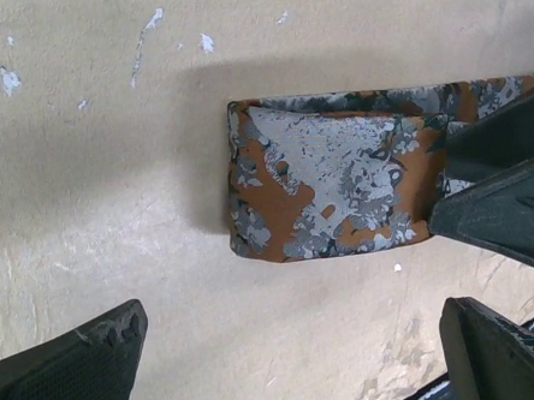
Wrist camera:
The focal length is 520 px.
**Before grasping the fabric at pixel (338, 181), does the gripper need to go left? Reply YES or NO.**
NO

